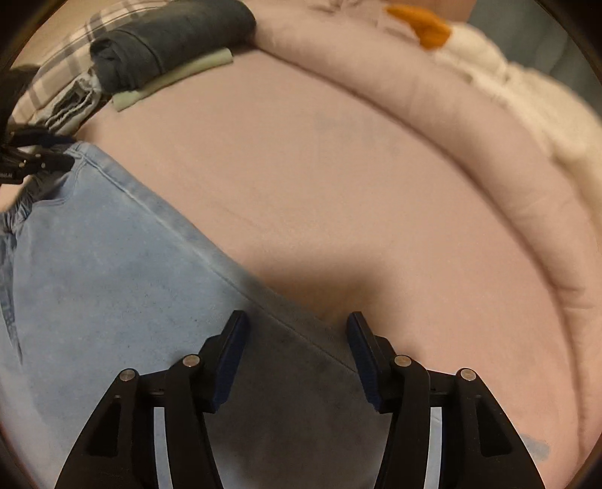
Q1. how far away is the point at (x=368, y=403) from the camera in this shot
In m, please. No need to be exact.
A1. 0.10 m

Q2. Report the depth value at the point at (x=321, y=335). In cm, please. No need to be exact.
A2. 11 cm

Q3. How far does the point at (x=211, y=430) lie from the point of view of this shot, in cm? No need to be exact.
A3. 8 cm

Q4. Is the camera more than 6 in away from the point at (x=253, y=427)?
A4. No

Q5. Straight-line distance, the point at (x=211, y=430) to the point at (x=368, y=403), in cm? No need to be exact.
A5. 8 cm

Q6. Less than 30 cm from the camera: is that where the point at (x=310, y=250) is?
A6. Yes

